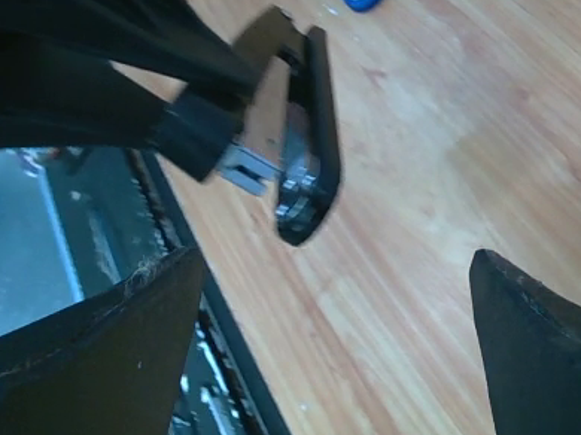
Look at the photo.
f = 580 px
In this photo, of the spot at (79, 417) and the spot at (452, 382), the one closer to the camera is the spot at (79, 417).
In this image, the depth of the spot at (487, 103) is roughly 33.8 cm.
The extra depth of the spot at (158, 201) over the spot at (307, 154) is 33.8 cm.
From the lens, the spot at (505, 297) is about 11.4 cm away.
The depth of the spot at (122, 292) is 11.7 cm.
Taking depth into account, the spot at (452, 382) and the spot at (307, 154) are 18.4 cm apart.
